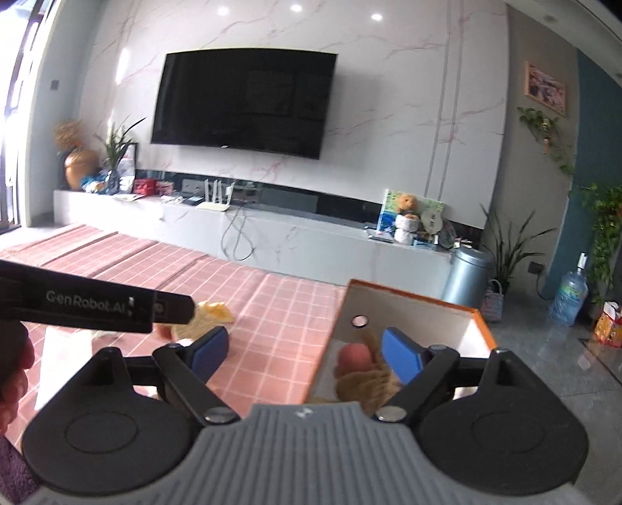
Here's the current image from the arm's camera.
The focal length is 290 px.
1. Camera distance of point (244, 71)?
1.49 meters
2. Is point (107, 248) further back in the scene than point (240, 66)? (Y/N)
N
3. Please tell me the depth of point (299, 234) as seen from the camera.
1.64 meters
